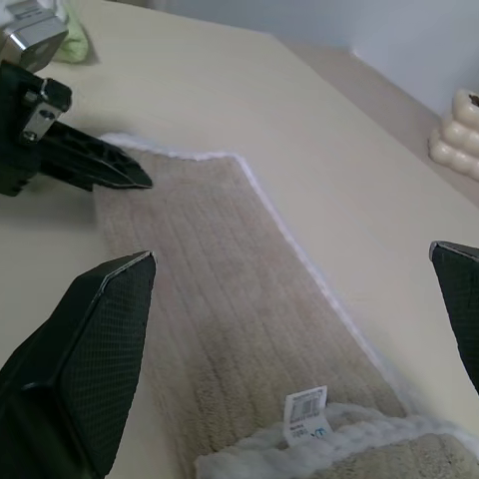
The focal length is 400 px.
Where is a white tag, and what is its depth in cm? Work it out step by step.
Pixel: (305, 411)
Endpoints: (303, 392), (308, 439)
Size in the image = √((308 − 303)² + (439 − 392)²) = 47 px
Actual size ≈ 2.1 cm
Distance from the camera = focal length × actual size ÷ size in the image = 400 × 2.1 ÷ 47 = 17.9 cm
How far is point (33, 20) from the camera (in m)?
0.190
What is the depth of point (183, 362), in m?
0.183
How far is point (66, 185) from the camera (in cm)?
24.8
